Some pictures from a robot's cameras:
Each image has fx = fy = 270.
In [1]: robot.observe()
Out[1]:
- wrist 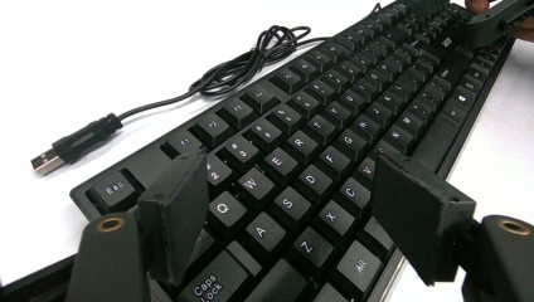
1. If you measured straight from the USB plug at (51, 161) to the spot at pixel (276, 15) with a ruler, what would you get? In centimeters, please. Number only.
23.6
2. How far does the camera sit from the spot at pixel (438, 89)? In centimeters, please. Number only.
20.9
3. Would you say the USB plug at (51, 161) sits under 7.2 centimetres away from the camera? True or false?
False
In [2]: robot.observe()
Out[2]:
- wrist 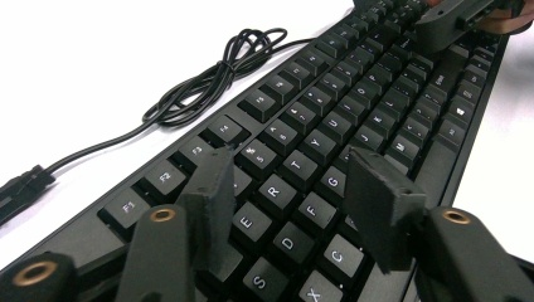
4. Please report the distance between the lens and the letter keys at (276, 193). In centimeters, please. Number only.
12.5
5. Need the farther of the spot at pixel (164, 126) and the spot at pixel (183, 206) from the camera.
spot at pixel (164, 126)
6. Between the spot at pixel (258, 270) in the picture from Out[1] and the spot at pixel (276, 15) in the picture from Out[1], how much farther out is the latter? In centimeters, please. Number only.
17.2
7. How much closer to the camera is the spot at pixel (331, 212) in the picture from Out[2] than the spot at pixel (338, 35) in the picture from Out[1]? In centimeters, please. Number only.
11.5
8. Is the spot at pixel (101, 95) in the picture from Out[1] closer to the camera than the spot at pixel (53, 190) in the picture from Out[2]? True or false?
False
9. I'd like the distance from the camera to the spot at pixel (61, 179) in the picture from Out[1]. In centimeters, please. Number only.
14.1
